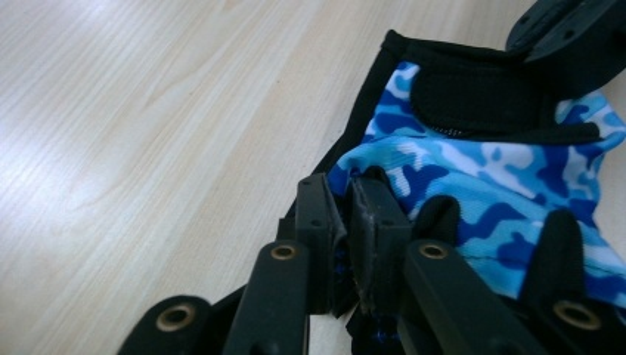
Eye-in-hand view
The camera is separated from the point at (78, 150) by 0.18 m.
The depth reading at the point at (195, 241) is 0.14 m.
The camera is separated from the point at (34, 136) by 0.20 m.
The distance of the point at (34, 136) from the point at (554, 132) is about 0.26 m.
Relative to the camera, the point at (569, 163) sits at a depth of 0.08 m.
